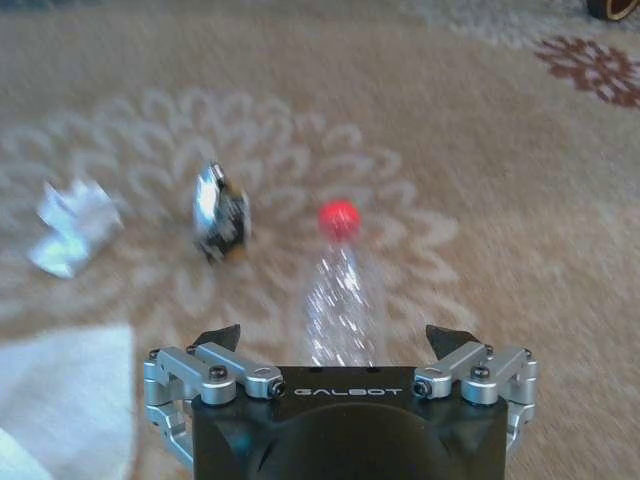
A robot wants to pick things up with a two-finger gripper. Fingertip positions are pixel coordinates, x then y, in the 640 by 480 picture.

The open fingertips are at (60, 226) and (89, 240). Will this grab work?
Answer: No

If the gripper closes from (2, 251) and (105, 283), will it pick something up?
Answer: No

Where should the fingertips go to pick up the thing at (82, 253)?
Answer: [[30, 219], [129, 247]]

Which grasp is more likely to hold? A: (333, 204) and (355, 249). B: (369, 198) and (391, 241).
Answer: A

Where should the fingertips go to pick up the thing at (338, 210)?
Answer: [[307, 239], [369, 214]]

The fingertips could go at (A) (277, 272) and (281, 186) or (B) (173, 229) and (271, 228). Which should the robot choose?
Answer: B

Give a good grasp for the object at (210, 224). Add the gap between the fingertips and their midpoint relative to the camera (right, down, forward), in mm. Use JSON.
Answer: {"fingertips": [[182, 222], [262, 219]], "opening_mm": 58, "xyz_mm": [-68, -16, 293]}

